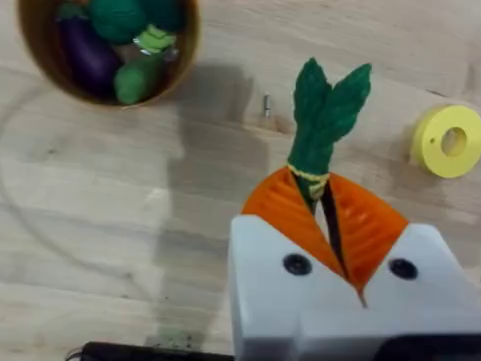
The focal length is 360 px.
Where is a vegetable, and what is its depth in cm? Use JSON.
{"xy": [95, 63], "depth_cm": 34.6}
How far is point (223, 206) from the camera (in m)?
0.423
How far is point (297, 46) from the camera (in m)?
0.418
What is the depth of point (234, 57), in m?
0.407
